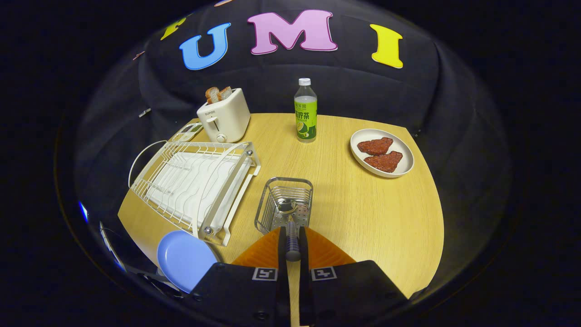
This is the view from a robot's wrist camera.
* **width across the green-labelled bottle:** 58 mm
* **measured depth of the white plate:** 324 mm
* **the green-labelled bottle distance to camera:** 350 mm
